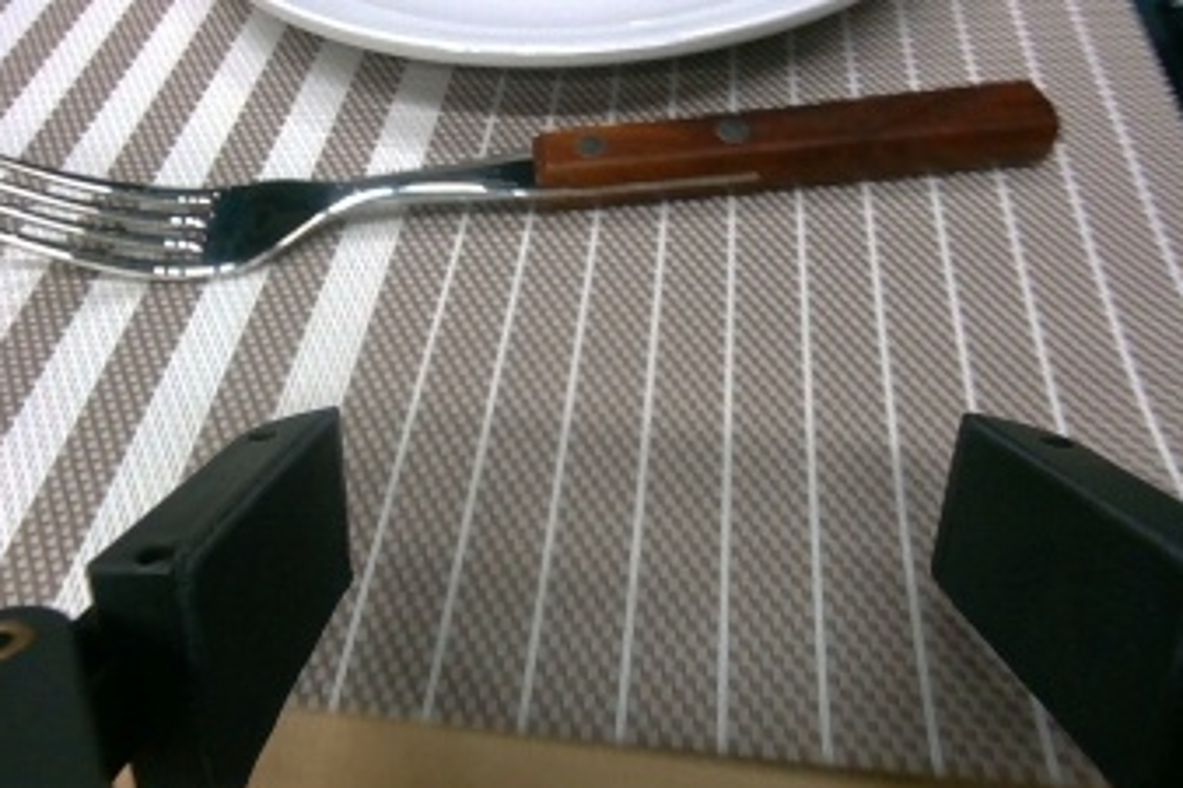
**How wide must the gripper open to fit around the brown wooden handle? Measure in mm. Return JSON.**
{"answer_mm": 14}

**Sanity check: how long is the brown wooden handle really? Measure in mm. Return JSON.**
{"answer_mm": 97}

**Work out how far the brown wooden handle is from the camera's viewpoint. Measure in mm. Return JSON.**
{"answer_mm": 140}

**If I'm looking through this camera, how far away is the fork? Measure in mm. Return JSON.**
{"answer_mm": 149}

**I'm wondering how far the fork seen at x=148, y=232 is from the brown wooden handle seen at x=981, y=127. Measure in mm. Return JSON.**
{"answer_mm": 160}

